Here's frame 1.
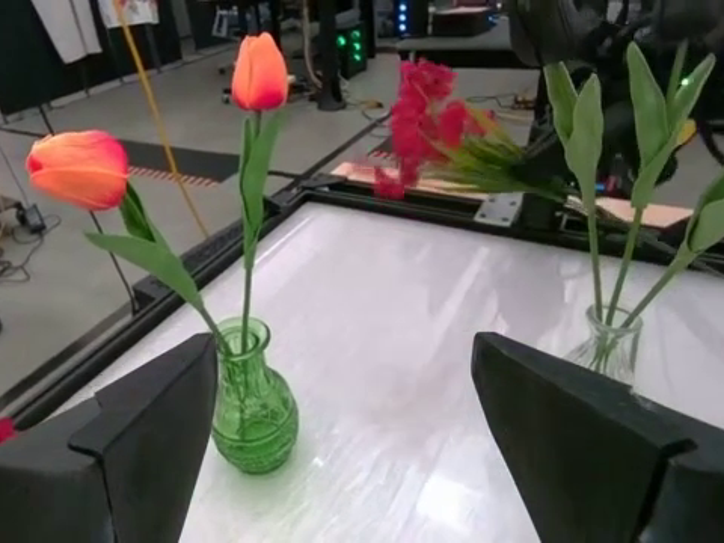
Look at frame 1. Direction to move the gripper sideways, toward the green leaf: left.
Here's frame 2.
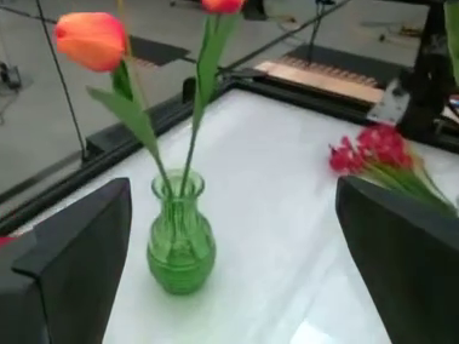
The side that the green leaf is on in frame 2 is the left.
